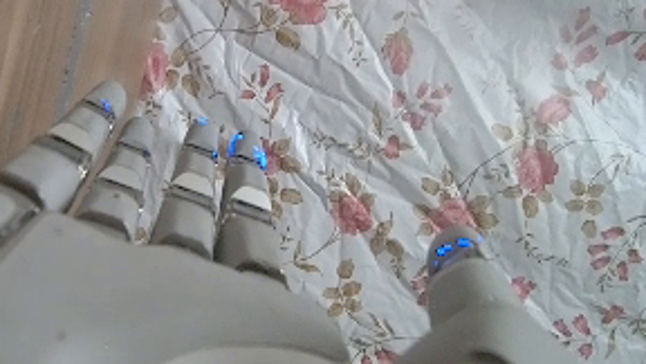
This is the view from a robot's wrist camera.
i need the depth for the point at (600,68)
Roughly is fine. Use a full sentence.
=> The estimated depth of the point at (600,68) from the camera is 62 cm.
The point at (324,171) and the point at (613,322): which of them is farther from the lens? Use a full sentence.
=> Between the point at (324,171) and the point at (613,322), the one lying at greater depth is the point at (613,322).
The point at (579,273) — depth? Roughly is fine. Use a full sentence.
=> The point at (579,273) sits 66 cm from the camera.
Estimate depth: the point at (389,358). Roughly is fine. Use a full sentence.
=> Judging by eye, the point at (389,358) is 64 cm from the camera.
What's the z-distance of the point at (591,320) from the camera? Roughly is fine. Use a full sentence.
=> In camera coordinates, the point at (591,320) has a depth of 68 cm.
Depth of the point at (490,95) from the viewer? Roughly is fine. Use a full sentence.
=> The point at (490,95) appears at a camera distance of 59 cm.
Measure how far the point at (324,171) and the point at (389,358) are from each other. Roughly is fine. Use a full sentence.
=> The point at (324,171) and the point at (389,358) are 22 cm apart.
